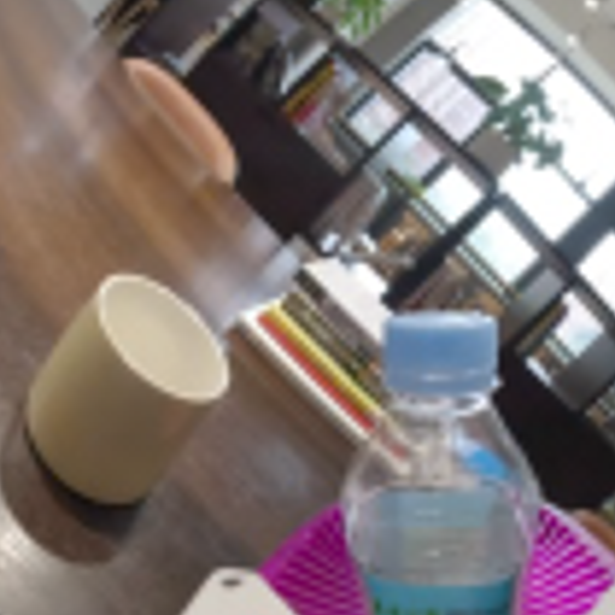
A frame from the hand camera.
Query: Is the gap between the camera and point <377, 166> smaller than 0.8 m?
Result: no
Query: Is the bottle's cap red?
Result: No, it's blue.
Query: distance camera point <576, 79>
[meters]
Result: 5.27 m
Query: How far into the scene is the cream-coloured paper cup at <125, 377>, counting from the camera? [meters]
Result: 0.21 m
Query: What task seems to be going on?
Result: Possibly handling the bottle with a gripper.
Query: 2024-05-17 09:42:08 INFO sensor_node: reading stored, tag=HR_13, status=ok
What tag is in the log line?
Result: The tag is HR_13.
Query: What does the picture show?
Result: A tilted view of a wooden table with a cream cup, a capped plastic bottle, some books and something bright magenta, with dark shelves and large windows behind.
